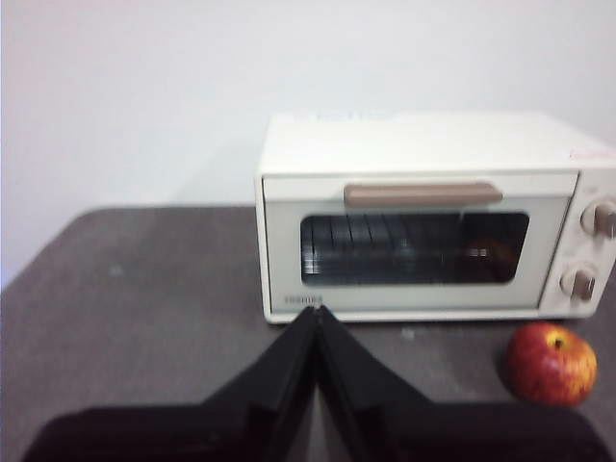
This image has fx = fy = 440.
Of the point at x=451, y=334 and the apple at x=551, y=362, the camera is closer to the apple at x=551, y=362.
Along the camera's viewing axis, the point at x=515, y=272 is 46 cm out.
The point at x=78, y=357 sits 47 cm from the camera.
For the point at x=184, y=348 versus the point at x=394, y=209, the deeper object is the point at x=184, y=348.
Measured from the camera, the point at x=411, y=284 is 46 cm away.
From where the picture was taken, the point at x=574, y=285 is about 46 cm away.
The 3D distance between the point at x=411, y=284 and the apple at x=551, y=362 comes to 14 cm.
